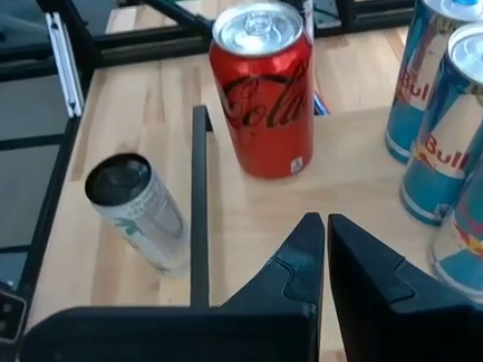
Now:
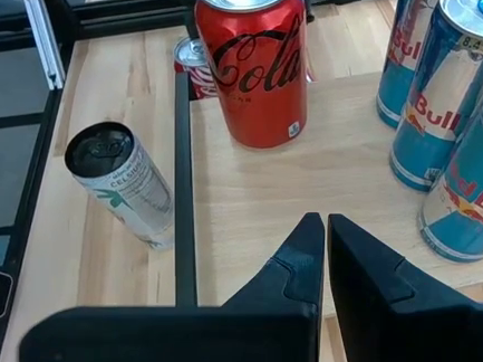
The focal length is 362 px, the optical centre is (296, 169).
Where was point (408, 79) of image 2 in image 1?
[418, 119]
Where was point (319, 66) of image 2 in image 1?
[330, 96]
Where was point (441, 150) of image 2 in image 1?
[450, 187]
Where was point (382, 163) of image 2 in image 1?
[392, 196]
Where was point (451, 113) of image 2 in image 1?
[460, 153]
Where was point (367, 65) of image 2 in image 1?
[377, 97]
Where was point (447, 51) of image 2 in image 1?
[456, 96]
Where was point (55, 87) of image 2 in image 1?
[74, 115]
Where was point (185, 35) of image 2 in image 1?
[200, 65]
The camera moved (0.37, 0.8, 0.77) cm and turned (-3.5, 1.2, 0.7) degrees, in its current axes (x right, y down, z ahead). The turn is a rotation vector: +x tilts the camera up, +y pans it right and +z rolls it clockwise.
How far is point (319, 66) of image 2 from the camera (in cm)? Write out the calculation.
Match in image 1: (330, 96)
Lens distortion: small
Corrected for the turn = (330, 96) rotated by (3.5, -1.2, -0.7) degrees = (322, 72)
Parallax in y = 72 - 66 = 6 px, too small to triangulate
Depth ≈ 54.6 cm
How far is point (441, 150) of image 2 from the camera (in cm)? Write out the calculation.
Match in image 1: (450, 187)
Lens distortion: small
Corrected for the turn = (450, 187) rotated by (3.5, -1.2, -0.7) degrees = (441, 163)
Parallax in y = 163 - 150 = 13 px
Pixels from centre = 163 - 169 = -6 px
Depth = (focal length × move down - pixels from centre × move ahead) / parallax = (362 × 0.8 - (-6) × 0.77) / 13 = (289.6 - (-4.62)) / 13 = 294.22 / 13 = 22.6 cm
